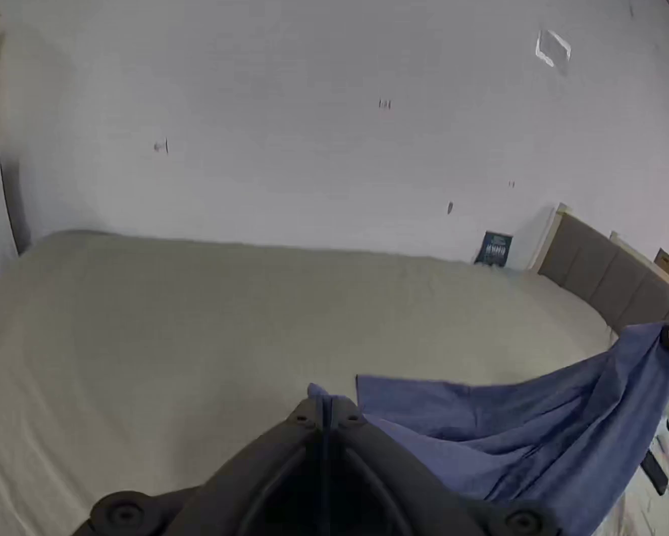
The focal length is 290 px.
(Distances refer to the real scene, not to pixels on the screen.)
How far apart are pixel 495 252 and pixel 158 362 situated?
1.265 metres

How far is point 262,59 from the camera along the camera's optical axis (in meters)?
0.642

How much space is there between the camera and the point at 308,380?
438 millimetres

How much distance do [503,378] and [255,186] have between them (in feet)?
2.709

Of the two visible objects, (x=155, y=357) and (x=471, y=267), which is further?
(x=471, y=267)

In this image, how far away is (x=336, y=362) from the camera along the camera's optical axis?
48.5 centimetres

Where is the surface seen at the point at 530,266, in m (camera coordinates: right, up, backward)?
(0.978, 0.020, -1.221)

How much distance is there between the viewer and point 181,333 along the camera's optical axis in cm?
46.2

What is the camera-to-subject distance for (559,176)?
1.018 m

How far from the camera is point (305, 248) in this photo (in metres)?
0.897

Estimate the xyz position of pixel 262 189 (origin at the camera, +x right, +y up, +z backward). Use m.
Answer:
(-0.217, 0.239, -0.832)

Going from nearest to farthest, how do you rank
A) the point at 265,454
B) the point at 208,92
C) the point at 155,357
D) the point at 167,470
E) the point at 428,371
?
the point at 265,454 → the point at 167,470 → the point at 155,357 → the point at 428,371 → the point at 208,92

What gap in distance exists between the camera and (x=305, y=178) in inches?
33.20

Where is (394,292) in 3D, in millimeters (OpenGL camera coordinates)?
(158, -63, -747)

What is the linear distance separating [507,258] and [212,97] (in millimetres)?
1317

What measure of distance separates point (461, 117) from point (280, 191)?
0.656 meters

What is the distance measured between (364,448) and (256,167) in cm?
83.7

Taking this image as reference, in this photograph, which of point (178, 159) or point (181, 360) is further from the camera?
point (178, 159)

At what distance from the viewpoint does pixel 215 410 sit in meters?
0.350

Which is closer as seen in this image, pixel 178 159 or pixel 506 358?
pixel 506 358

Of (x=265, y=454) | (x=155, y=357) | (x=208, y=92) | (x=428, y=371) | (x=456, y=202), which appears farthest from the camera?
(x=456, y=202)

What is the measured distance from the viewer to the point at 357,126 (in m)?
0.794

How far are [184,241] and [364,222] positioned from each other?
58.2cm
